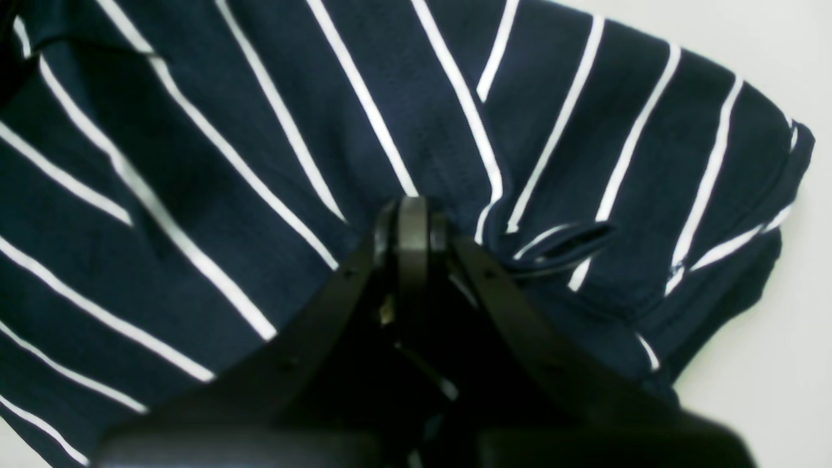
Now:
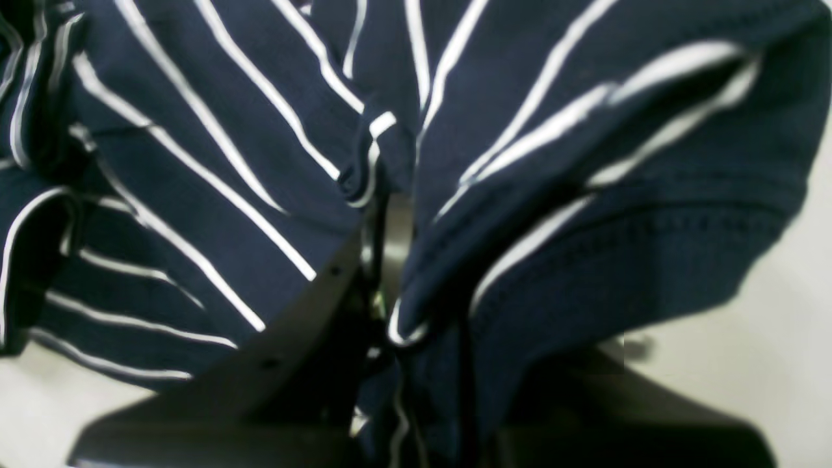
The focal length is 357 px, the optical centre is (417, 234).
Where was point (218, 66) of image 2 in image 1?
out of view
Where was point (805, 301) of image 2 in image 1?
out of view
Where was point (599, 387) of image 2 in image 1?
on the gripper
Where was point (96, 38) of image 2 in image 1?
out of view
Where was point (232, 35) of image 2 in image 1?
out of view
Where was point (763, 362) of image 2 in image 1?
out of view
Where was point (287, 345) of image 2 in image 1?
on the gripper
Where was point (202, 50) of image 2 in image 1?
out of view
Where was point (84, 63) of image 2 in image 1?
out of view
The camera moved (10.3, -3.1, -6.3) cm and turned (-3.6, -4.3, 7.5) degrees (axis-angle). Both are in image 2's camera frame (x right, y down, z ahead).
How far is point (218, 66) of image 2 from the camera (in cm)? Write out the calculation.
Same point in image 1: out of view, so can't triangulate
Depth by eye ≈ 15.7 cm
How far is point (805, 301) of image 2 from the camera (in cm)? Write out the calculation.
Same point in image 1: out of view, so can't triangulate
Depth by eye ≈ 20.4 cm
